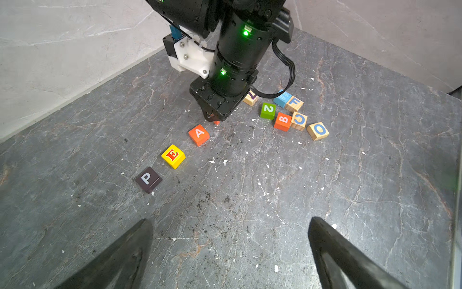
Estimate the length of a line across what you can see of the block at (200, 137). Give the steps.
True span ≈ 3.5 cm
Opposite edges: (193, 128), (205, 142)
Apparent span = √((205 − 193)² + (142 − 128)²) = 18 px
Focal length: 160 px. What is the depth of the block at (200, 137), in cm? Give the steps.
Distance = focal length × true span ÷ apparent span = 160 × 3.5 ÷ 18 = 31.1 cm
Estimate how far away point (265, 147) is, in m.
0.324
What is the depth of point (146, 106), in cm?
36.3
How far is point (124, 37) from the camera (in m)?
0.408
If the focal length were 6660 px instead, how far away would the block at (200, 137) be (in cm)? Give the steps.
Distance = focal length × true span ÷ apparent span = 6660 × 3.5 ÷ 18 = 1295.0 cm
